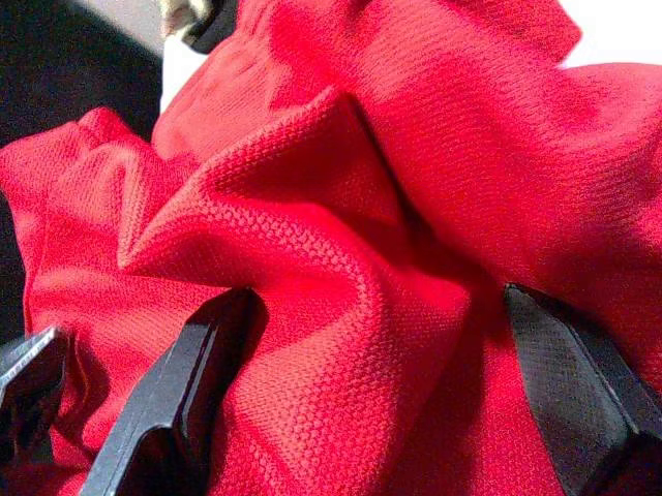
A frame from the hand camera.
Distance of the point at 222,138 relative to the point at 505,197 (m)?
0.071 meters
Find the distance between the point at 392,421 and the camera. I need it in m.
0.064 meters
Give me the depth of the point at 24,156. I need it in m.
0.124 meters
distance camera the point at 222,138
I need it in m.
0.109 meters
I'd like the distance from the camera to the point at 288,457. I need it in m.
0.062 meters
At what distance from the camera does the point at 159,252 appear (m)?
0.080 meters
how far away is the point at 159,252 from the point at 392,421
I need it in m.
0.052 meters
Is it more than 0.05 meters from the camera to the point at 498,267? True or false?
true
